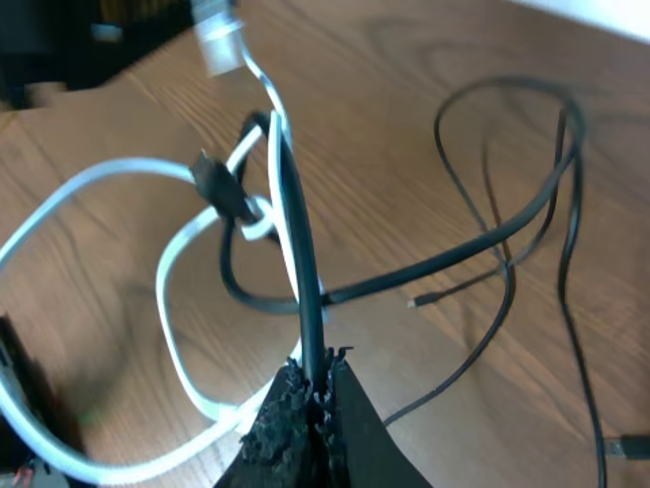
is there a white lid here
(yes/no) no
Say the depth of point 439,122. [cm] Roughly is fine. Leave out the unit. 49
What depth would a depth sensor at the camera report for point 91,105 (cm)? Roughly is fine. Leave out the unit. 71
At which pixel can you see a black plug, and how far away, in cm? 631,445, 34 centimeters
